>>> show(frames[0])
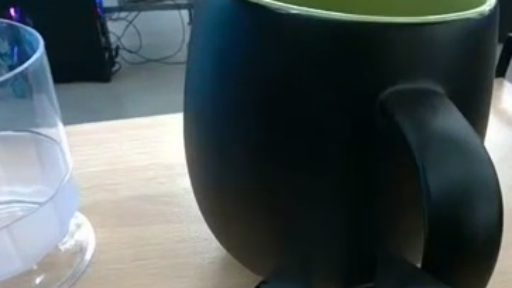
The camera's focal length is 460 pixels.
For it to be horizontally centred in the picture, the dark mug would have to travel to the left.
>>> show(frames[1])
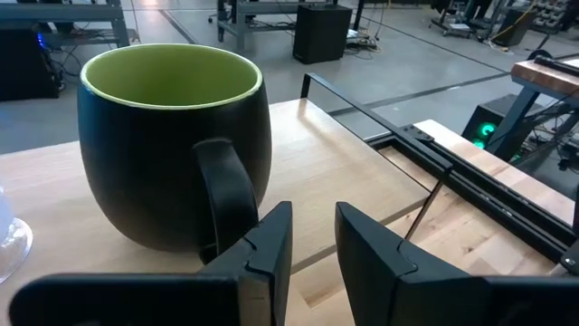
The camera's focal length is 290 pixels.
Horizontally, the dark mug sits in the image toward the left.
